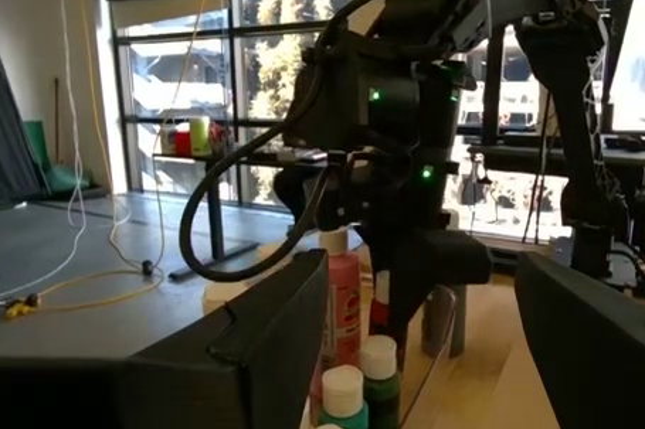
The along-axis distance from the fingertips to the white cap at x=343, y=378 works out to 14.6 cm.
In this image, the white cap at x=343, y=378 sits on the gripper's left.
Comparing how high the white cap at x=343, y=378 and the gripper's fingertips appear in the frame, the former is lower.
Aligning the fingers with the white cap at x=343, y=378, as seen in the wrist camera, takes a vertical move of 16.6 cm down.
